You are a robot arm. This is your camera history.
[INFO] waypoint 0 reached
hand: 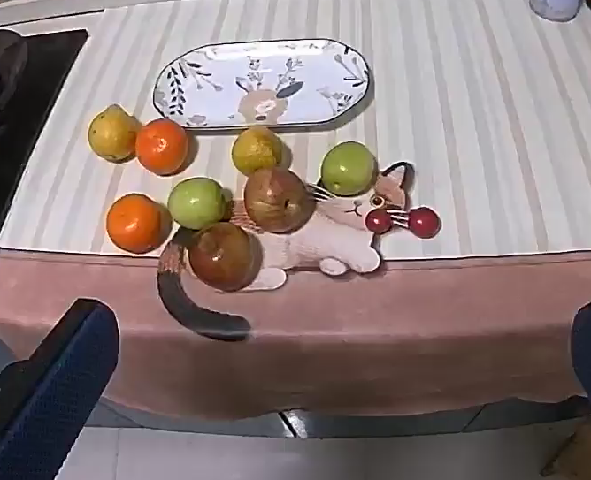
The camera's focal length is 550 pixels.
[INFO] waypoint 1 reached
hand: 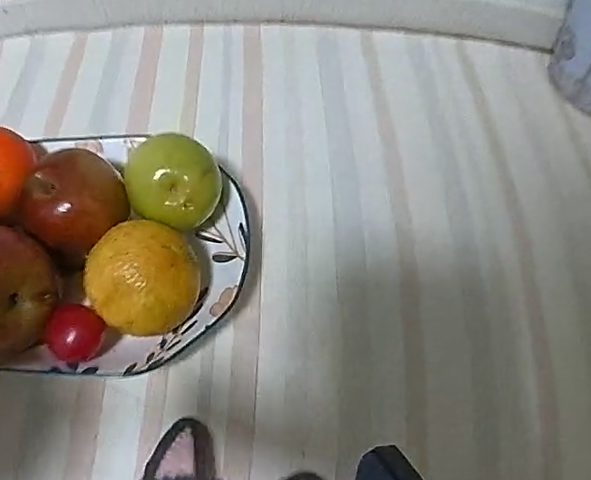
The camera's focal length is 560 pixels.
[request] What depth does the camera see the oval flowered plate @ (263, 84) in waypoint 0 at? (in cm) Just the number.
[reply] 69.2
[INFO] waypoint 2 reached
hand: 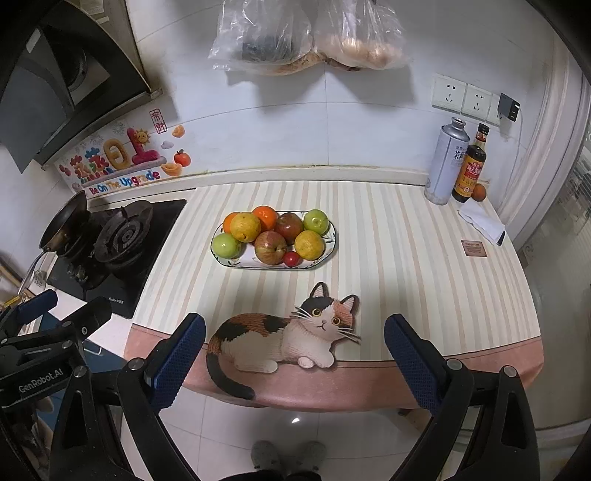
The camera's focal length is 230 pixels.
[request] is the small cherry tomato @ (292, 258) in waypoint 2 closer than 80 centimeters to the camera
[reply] yes
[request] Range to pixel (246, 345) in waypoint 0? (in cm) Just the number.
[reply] 52.9
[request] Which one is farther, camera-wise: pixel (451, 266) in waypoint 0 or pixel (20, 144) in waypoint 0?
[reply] pixel (20, 144) in waypoint 0
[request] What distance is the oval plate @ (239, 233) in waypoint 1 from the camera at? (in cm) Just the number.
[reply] 30.9
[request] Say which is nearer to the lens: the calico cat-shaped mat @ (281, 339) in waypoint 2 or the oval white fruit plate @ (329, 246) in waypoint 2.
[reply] calico cat-shaped mat
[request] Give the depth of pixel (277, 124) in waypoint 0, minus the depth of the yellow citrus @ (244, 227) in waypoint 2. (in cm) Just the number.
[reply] 20.5
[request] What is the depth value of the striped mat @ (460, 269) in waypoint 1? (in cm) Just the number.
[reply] 33.9
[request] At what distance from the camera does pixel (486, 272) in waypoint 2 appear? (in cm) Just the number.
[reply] 39.5
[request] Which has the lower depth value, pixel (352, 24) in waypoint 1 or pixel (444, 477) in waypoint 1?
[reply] pixel (444, 477) in waypoint 1
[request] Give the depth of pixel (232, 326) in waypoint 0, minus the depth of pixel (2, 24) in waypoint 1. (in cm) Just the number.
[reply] 10.9
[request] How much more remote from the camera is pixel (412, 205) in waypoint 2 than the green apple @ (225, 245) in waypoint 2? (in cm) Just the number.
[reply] 9.0
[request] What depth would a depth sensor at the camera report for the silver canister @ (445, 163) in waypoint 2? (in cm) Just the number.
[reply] 43.9
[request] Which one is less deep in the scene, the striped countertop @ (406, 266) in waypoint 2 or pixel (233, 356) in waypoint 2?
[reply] pixel (233, 356) in waypoint 2
